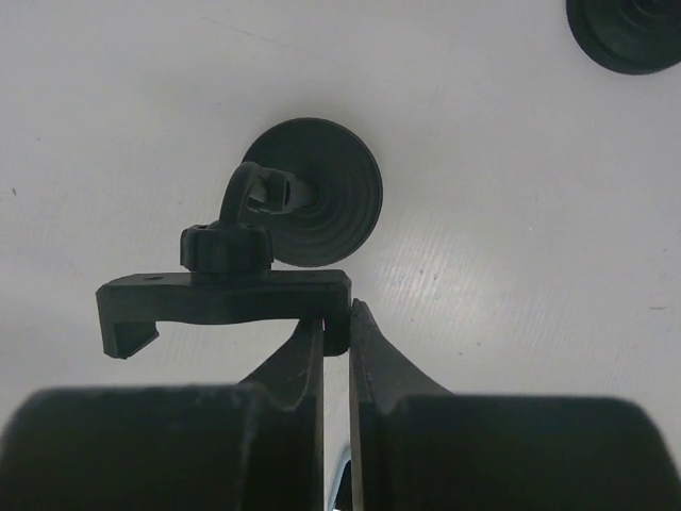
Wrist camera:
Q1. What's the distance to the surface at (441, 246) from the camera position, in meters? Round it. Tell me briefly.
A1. The camera depth at the surface at (441, 246) is 0.33 m.

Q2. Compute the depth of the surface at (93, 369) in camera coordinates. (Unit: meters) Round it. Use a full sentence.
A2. From the lens, the surface at (93, 369) is about 0.35 m away.

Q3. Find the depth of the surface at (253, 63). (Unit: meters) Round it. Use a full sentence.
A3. The range from the camera to the surface at (253, 63) is 0.32 m.

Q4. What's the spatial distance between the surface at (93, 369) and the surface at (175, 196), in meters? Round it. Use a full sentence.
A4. The distance separating the surface at (93, 369) and the surface at (175, 196) is roughly 0.16 m.

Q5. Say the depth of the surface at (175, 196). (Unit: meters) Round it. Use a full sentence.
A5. Measured from the camera, the surface at (175, 196) is 0.33 m away.

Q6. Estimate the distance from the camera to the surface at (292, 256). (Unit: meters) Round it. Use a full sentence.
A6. From the look of it, the surface at (292, 256) is 0.33 m from the camera.

